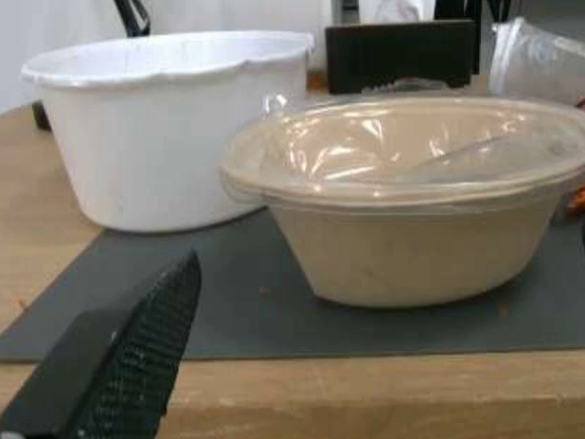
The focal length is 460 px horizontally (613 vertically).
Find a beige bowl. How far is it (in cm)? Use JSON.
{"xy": [416, 240], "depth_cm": 20.7}
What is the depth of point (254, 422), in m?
0.201
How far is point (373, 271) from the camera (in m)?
0.221
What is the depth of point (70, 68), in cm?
39.5
